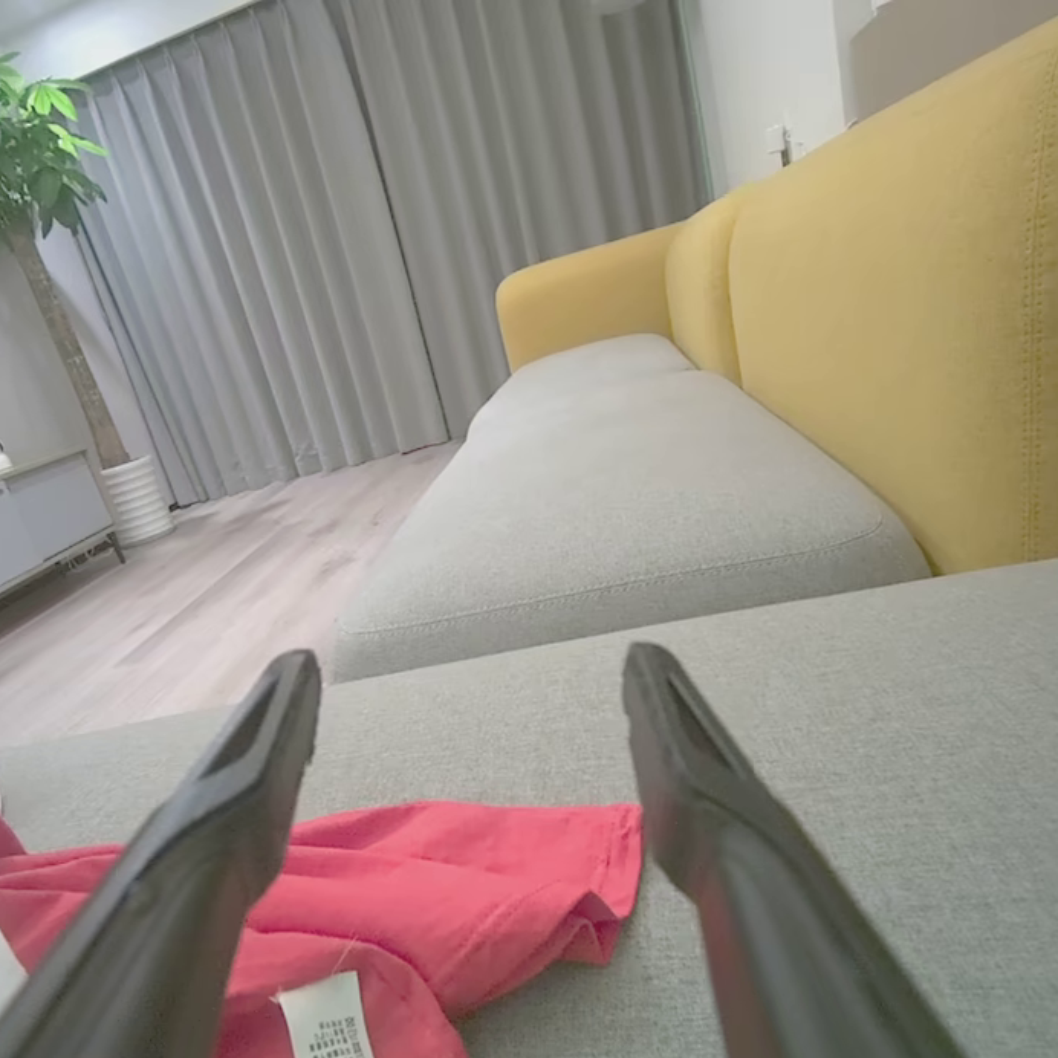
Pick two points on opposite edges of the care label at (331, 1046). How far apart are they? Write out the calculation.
Physical size: about 2.1 cm
Endpoints: (295, 1057), (367, 1036)
Size in the image = sqrt((367 - 295)^2 + (1057 - 1036)^2) = 75 px
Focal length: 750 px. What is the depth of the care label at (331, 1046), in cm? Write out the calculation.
Distance = focal length * physical size / size in the image = 750 * 2.1 / 75 = 21.0 cm
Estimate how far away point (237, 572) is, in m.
2.50
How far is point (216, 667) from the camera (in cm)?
174.2
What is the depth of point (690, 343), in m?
2.04
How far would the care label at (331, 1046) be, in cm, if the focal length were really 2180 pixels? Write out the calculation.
Distance = focal length * physical size / size in the image = 2180 * 2.1 / 75 = 61.0 cm
